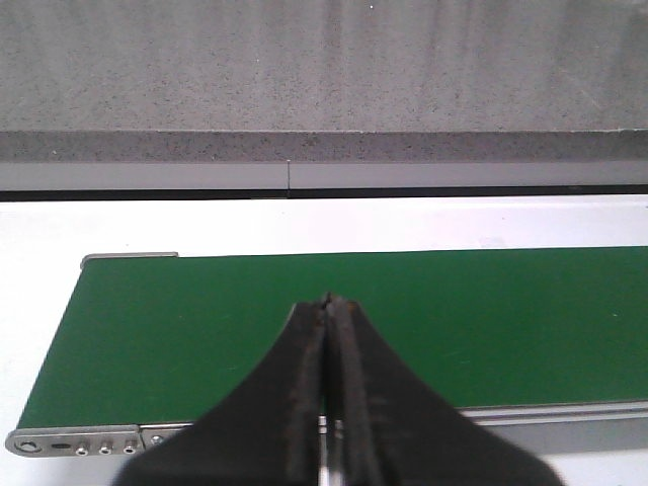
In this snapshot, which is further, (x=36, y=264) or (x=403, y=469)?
(x=36, y=264)

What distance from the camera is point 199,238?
1.775 ft

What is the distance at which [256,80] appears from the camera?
62.6cm

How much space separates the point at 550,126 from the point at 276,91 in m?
0.318

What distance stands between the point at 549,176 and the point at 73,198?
571 mm

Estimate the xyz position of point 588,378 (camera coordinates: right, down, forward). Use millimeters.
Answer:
(183, 109, 347)

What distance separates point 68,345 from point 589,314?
390 mm

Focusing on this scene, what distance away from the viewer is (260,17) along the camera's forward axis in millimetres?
803

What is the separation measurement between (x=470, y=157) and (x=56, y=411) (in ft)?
1.527

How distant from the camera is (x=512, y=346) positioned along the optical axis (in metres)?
0.365

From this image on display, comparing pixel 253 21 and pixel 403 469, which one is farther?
pixel 253 21

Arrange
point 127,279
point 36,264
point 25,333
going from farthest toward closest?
point 36,264 → point 25,333 → point 127,279

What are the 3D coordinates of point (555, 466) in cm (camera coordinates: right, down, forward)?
(16.9, 18.0, 36.6)

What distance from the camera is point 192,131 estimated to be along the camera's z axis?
0.529 metres

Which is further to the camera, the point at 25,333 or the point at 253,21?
the point at 253,21

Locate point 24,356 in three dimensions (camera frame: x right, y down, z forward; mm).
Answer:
(-253, 115, 423)

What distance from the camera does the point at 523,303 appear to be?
0.397 m

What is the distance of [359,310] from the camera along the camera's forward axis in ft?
0.358

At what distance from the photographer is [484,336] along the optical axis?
0.371 meters

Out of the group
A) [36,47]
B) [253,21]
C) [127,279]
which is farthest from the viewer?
[253,21]

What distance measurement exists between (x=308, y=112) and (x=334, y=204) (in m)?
0.111

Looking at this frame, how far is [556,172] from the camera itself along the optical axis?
1.998ft

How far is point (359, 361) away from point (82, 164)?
55.4 cm
